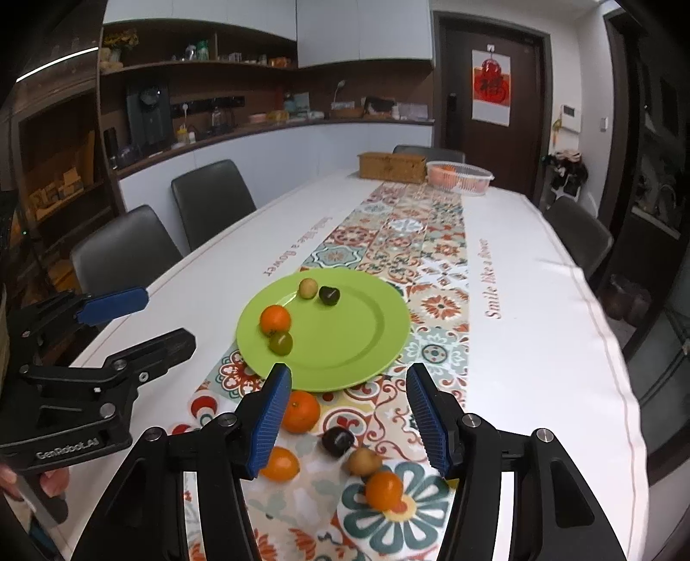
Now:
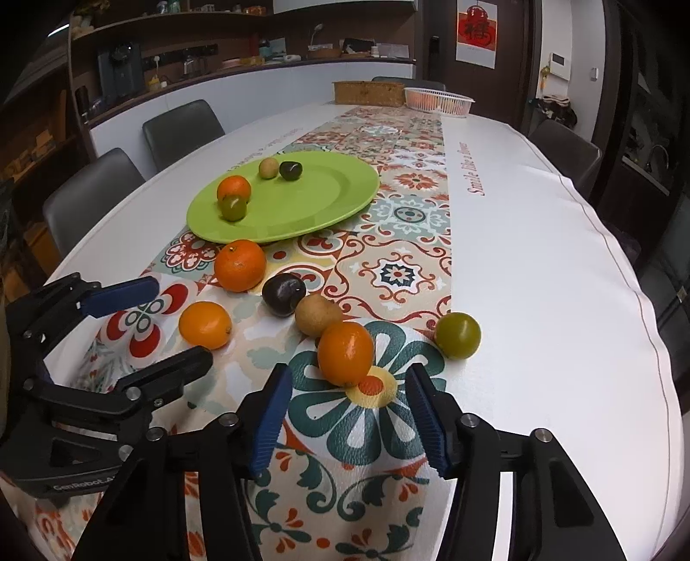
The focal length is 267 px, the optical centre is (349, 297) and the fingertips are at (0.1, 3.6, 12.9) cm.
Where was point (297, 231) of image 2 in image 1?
[344, 385]
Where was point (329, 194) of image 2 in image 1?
[366, 331]
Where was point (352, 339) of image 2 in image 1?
[390, 483]
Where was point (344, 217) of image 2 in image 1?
[382, 369]
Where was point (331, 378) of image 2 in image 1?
[374, 505]
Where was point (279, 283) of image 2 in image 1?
[335, 435]
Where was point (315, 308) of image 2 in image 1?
[365, 460]
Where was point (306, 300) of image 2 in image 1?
[358, 453]
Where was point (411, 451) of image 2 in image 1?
[423, 545]
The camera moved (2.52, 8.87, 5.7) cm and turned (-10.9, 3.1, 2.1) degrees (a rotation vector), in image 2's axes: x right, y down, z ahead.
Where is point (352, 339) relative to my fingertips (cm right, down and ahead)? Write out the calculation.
Match in image 1: (390, 483)
Lens distortion: too large to triangulate
Depth ≈ 13.3 cm
Right of the camera = (x − centre x) × depth / focal length = (352 − 349) × 13.3 / 267 = 0.1 cm
Down from the camera = (y − centre y) × depth / focal length = (339 − 297) × 13.3 / 267 = 2.1 cm
From the fingertips = (right, down, depth) − fingertips = (0.1, 2.1, 13.3) − (0.1, 3.6, 12.9) = (0.0, -1.5, 0.4) cm
Between the fingers? maybe
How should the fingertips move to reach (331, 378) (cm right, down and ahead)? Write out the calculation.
Match in image 1: (374, 505)
Lens distortion: too large to triangulate
Depth ≈ 13.2 cm
Right of the camera ≈ -0.9 cm
Down from the camera ≈ 4.2 cm
From the fingertips = (right, down, depth) − fingertips = (-0.9, 4.2, 13.2) − (0.1, 3.6, 12.9) = (-1.0, 0.6, 0.3) cm
Between the fingers? yes
